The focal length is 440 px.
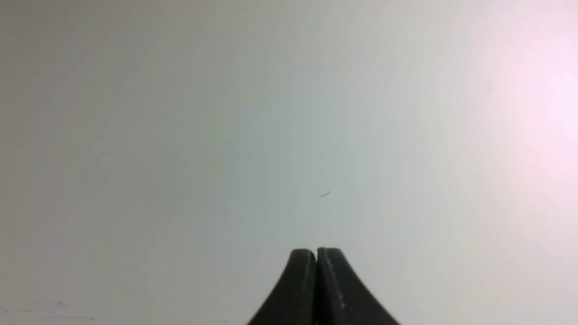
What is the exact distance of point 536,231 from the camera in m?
0.356

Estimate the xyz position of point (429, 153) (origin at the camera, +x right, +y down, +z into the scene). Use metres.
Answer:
(0.116, -0.007, 0.357)

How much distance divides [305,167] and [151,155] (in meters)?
0.119

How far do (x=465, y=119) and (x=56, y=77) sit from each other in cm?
32.8

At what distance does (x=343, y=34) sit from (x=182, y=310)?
25.2 centimetres

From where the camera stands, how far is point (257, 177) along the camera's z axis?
1.124 feet

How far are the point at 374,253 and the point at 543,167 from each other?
0.532 feet

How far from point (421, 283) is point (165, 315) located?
0.648 ft

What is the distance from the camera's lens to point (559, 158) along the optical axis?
1.194 feet

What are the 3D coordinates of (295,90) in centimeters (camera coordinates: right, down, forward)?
(0.5, -5.8, 35.4)

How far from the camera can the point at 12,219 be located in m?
0.327

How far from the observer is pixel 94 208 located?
33.1 cm

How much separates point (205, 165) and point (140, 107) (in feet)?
0.220

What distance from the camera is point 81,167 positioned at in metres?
0.334

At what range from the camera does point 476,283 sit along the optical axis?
347mm

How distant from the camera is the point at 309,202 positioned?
0.344 meters

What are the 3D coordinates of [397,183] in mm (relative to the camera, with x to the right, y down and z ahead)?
(88, 17, 352)

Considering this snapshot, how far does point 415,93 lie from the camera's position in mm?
362
